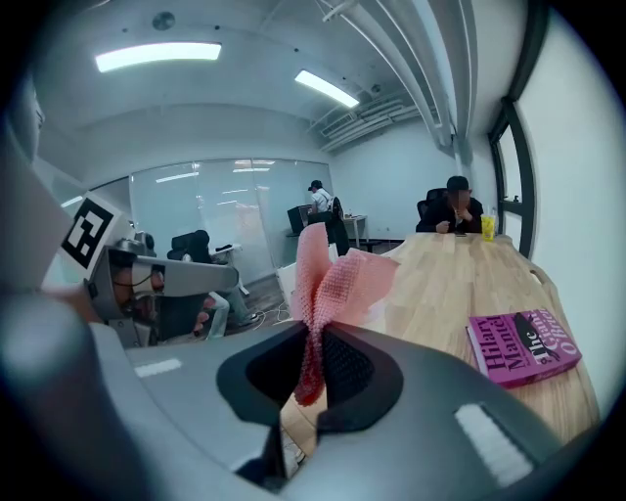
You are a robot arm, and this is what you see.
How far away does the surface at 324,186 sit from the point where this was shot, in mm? 3915 millimetres
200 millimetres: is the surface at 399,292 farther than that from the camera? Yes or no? Yes
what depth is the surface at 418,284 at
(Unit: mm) 436 millimetres
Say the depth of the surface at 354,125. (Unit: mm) 2664 millimetres
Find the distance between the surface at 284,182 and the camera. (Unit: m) 3.101 metres
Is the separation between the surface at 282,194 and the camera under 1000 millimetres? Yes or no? No
